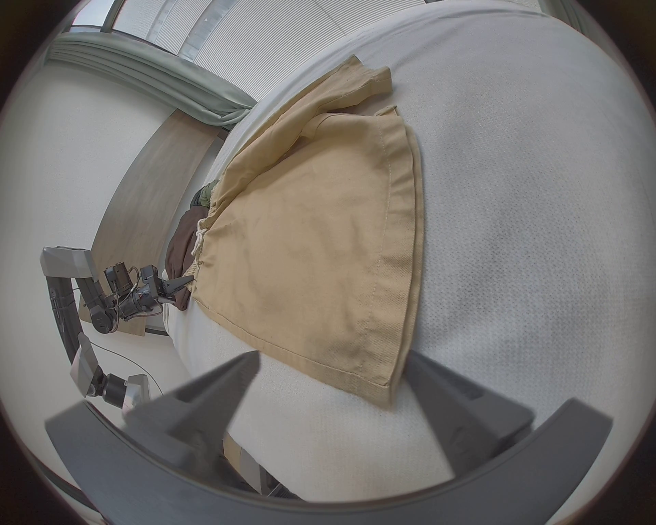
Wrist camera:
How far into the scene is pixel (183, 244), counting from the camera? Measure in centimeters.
45.0 cm.

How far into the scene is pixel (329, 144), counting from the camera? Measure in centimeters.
17.5 cm.

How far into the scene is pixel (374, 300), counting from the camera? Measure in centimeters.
10.1 cm.

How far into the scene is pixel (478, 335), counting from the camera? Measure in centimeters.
6.2 cm.

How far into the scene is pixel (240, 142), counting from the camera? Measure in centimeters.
53.2 cm.

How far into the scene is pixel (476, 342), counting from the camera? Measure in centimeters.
6.2 cm.

